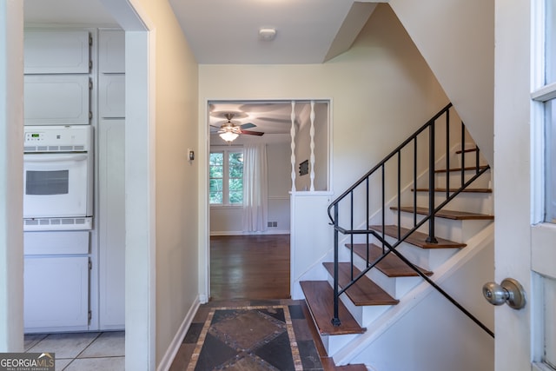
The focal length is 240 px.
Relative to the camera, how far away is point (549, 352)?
0.50m

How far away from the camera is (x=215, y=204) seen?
6191mm

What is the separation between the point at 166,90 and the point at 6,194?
4.02 ft

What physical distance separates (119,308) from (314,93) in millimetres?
2651

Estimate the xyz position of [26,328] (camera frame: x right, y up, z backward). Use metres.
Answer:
(-1.93, -1.10, -1.83)

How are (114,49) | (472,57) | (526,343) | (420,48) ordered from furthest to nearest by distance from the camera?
(114,49)
(420,48)
(472,57)
(526,343)

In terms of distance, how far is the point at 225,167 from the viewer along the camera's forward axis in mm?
6266

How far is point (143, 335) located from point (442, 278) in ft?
6.46

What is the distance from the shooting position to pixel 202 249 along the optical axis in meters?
2.54

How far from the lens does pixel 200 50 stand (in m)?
2.29

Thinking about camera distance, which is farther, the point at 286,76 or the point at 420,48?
the point at 286,76

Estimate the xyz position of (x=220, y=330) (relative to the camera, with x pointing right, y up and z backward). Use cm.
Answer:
(-49, -123, -203)

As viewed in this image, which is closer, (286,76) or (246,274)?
(286,76)

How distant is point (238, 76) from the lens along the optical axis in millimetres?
2559

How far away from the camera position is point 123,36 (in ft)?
6.15

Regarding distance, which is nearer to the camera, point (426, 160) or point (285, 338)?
point (285, 338)

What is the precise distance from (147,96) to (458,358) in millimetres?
2656

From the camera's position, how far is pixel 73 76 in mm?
1857

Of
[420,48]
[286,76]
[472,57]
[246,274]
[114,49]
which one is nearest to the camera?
[472,57]

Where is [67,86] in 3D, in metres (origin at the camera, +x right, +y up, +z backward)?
(-1.64, 0.77, -1.86)

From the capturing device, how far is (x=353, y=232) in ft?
5.57

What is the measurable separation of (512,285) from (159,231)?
159 centimetres

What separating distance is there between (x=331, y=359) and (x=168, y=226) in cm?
152
